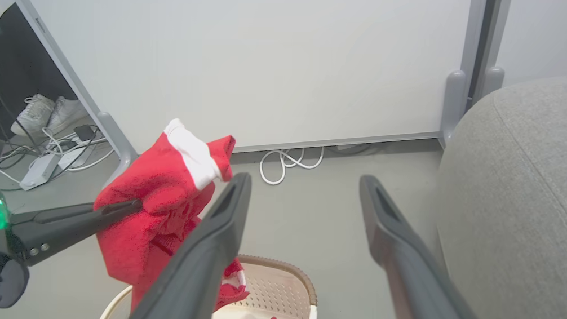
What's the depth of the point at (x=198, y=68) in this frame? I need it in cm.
Its depth is about 69.9 centimeters.

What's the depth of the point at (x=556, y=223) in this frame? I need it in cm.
Its depth is about 18.3 centimeters.

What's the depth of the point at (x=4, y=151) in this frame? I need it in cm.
Its depth is about 134.5 centimeters.

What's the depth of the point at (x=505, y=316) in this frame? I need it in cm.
Its depth is about 20.7 centimeters.

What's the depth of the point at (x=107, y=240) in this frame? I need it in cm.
Its depth is about 22.2 centimeters.

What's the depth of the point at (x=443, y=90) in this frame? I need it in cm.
Its depth is about 61.9 centimeters.

